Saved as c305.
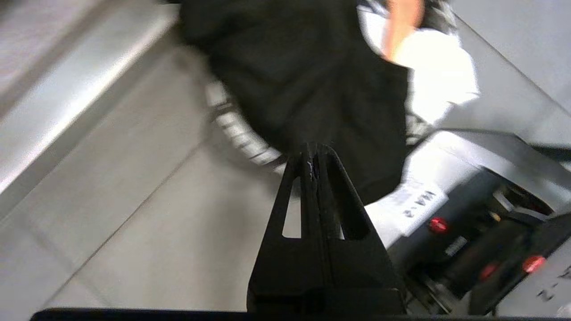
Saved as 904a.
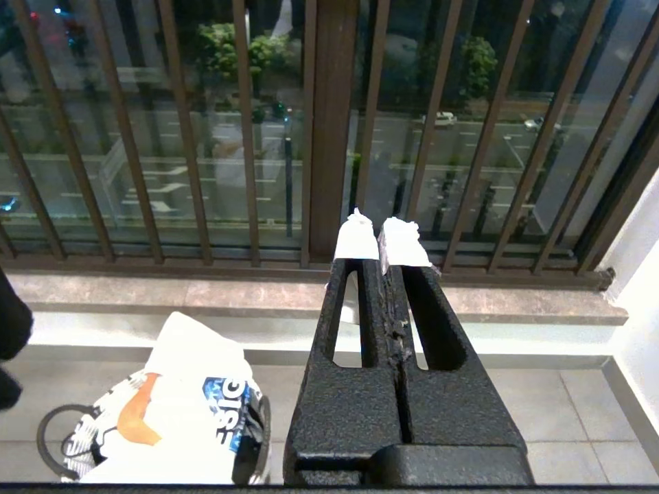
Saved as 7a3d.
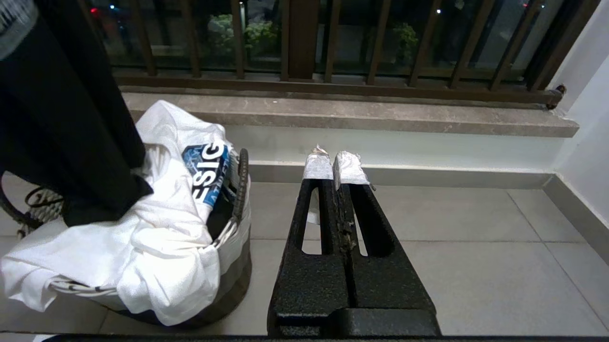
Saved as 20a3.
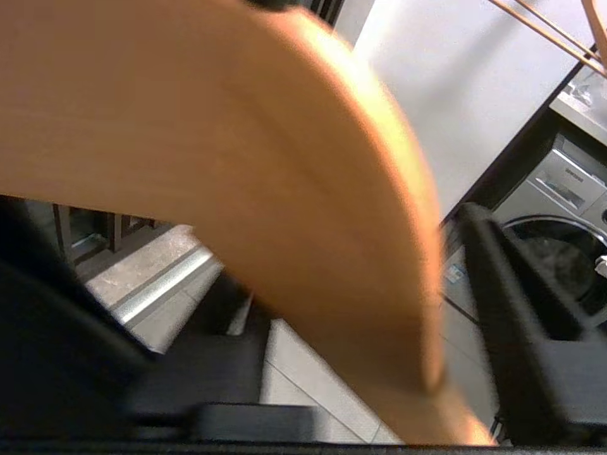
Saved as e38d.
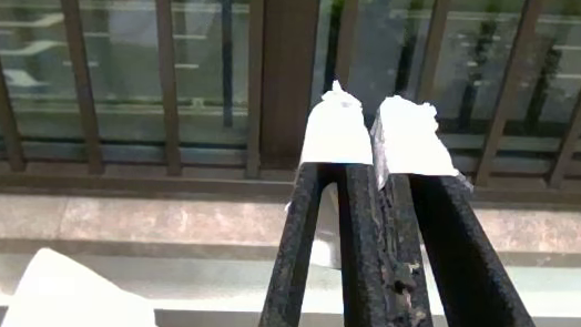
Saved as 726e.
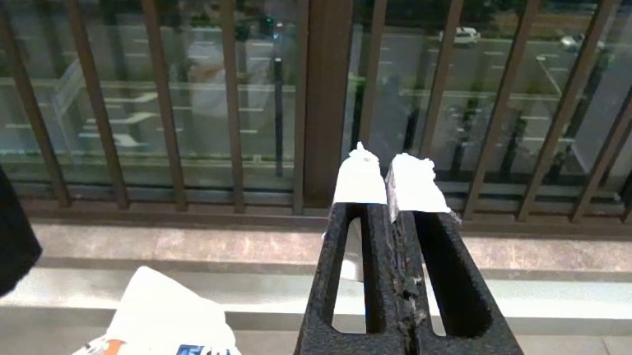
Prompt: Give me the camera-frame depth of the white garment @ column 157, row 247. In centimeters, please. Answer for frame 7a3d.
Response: 41.3cm

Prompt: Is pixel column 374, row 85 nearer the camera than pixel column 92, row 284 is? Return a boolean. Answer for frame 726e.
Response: true

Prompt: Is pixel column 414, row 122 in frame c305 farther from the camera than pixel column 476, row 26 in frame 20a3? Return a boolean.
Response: false

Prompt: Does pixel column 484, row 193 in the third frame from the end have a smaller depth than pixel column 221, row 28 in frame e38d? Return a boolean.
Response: false

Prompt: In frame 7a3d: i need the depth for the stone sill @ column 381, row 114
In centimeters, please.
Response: 85.7cm

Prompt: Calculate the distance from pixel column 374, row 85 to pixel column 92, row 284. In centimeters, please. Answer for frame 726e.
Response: 77.4cm

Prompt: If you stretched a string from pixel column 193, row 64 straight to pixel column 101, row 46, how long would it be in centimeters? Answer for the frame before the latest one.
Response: 13.3cm

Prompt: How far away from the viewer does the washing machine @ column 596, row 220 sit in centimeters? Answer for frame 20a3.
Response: 114.4cm

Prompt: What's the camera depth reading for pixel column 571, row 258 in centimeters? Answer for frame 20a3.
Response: 124.4cm

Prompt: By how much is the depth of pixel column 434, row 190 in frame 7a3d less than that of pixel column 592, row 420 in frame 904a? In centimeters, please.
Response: 16.7cm

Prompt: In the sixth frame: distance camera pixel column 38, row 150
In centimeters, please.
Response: 110.5cm

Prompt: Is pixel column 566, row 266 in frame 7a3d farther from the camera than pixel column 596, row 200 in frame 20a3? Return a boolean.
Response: false

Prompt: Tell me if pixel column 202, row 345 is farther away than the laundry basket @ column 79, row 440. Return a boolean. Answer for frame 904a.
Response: true

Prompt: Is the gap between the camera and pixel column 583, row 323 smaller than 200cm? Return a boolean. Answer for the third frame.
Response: true

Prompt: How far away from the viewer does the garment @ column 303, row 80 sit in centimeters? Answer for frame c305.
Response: 38.6cm

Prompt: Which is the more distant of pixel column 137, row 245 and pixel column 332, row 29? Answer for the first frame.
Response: pixel column 137, row 245

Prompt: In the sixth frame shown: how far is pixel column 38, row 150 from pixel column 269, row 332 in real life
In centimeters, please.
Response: 64.1cm

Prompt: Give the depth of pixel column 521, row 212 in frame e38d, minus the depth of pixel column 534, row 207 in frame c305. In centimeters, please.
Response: 65.0cm

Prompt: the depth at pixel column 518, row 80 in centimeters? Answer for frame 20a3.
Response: 111.5cm

